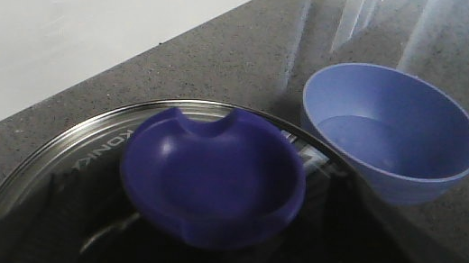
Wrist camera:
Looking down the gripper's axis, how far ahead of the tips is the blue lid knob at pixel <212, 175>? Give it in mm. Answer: 36
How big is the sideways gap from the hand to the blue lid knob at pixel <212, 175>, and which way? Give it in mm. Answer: right: 2
